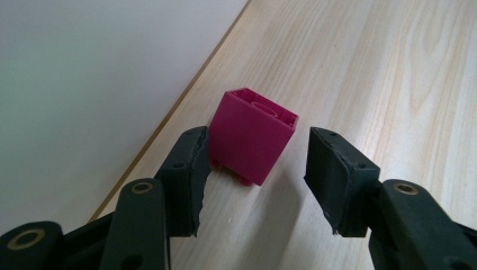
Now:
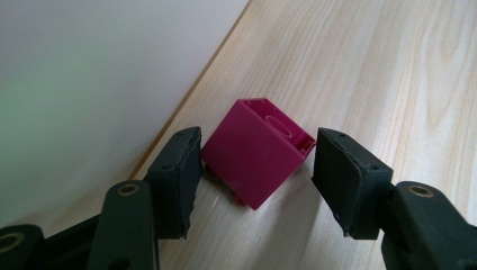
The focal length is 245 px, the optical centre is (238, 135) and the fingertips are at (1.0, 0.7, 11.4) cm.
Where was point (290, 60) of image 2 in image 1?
[288, 50]
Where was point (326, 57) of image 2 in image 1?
[320, 48]
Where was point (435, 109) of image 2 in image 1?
[417, 95]
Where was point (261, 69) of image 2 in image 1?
[261, 57]
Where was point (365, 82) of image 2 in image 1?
[354, 71]
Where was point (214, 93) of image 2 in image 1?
[218, 78]
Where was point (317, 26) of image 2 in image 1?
[313, 20]
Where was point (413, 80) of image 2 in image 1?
[398, 69]
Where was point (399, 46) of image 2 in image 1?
[387, 39]
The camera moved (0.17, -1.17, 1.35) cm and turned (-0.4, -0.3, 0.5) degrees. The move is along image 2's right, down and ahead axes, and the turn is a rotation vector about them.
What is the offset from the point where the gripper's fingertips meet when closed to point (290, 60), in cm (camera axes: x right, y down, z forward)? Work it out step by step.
Same point in image 1: (288, 50)
Lens distortion: small
Without the rotation = (288, 50) rotated by (0.4, 0.3, -0.5) degrees = (289, 48)
Disparity in y = 48 − 60 = -12 px
Pixels from centre = 48 − 135 = -87 px
Depth = (focal length × move down − pixels from centre × move ahead) ÷ disparity = (245 × (-1.17) − (-87) × 1.35) ÷ (-12) = (-286.65 − (-117.45)) ÷ (-12) = -169.2 ÷ (-12) = 14.1 cm
Right of the camera = (x − centre x) × depth ÷ focal length = (290 − 238) × 14.1 ÷ 245 = 3.0 cm
Down from the camera = (y − centre y) × depth ÷ focal length = (60 − 135) × 14.1 ÷ 245 = -4.3 cm
Offset = (right, down, depth) − fingertips = (3.0, -4.3, 14.1) − (1.0, 0.7, 11.4) = (2.0, -5.0, 2.7) cm
Is that point where the fingertips would close? no
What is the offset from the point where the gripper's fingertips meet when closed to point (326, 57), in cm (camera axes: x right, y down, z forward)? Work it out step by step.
Same point in image 1: (320, 48)
Lens distortion: small
Without the rotation = (320, 48) rotated by (0.4, 0.3, -0.5) degrees = (321, 45)
Disparity in y = 45 − 57 = -12 px
Pixels from centre = 45 − 135 = -90 px
Depth = (focal length × move down − pixels from centre × move ahead) ÷ disparity = (245 × (-1.17) − (-90) × 1.35) ÷ (-12) = (-286.65 − (-121.5)) ÷ (-12) = -165.15 ÷ (-12) = 13.8 cm
Right of the camera = (x − centre x) × depth ÷ focal length = (326 − 238) × 13.8 ÷ 245 = 5.0 cm
Down from the camera = (y − centre y) × depth ÷ focal length = (57 − 135) × 13.8 ÷ 245 = -4.4 cm
Offset = (right, down, depth) − fingertips = (5.0, -4.4, 13.8) − (1.0, 0.7, 11.4) = (4.0, -5.1, 2.4) cm
Is that point where the fingertips would close? no
